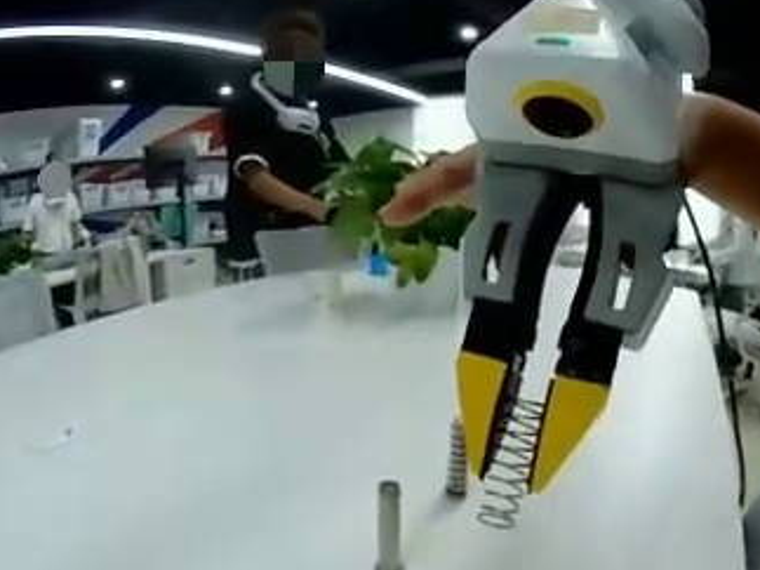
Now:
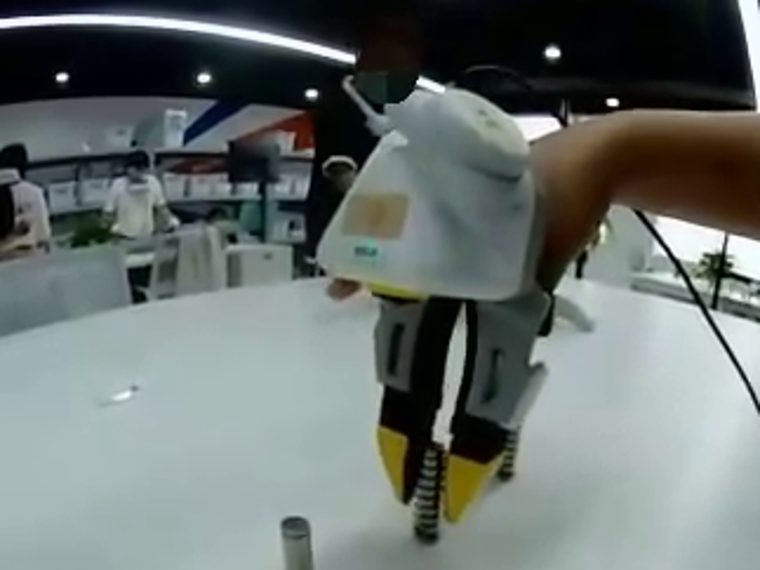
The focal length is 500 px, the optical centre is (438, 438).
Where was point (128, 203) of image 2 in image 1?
[46, 219]
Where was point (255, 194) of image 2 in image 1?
[173, 197]
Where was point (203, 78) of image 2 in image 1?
[116, 84]
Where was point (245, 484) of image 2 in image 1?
[194, 534]
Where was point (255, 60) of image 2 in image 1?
[167, 60]
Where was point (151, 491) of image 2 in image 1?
[100, 552]
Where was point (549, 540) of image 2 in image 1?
[511, 563]
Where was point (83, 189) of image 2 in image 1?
[2, 209]
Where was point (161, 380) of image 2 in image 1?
[94, 418]
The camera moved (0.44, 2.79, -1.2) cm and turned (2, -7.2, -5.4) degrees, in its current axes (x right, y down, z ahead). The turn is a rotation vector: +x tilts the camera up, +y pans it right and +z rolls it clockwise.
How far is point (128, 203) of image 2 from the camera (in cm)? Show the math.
In image 1: (46, 219)
Lens distortion: too large to triangulate
Depth by eye ≈ 272.1 cm
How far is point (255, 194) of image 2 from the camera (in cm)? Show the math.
In image 1: (173, 197)
Lens distortion: too large to triangulate
Depth by eye ≈ 385.9 cm
